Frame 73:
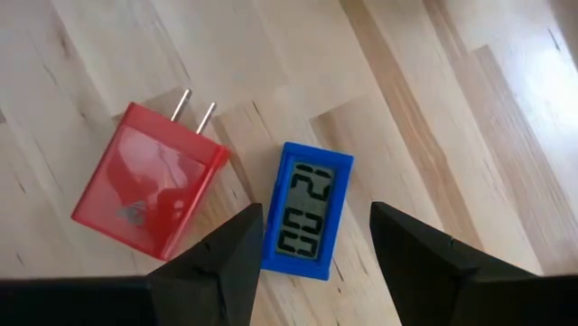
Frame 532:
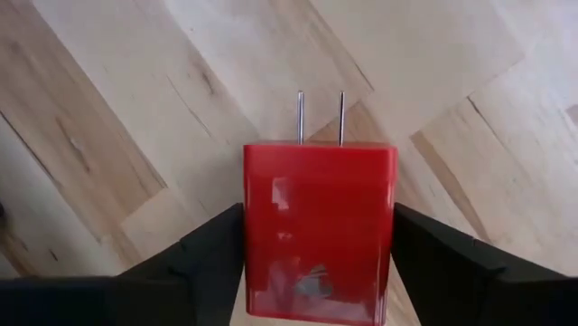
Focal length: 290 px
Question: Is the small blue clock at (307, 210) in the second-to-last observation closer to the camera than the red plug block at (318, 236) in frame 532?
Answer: no

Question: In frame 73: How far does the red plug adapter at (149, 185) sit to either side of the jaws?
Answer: left by 6.8cm

